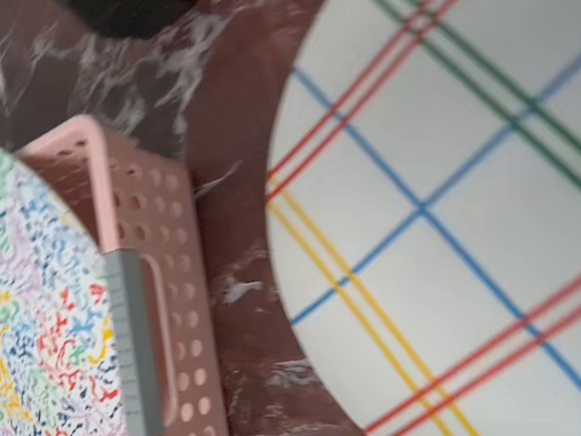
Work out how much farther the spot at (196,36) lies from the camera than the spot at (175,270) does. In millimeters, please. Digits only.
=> 49
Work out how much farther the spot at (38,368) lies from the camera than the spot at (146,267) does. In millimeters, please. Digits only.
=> 69
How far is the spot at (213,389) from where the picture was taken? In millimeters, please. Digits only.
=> 265
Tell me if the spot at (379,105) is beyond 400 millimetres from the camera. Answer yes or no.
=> no
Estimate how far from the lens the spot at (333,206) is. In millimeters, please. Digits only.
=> 247
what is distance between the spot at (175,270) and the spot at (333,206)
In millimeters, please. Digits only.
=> 87
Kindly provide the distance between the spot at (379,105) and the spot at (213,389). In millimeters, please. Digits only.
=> 159
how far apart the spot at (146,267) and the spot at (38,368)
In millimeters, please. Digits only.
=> 145
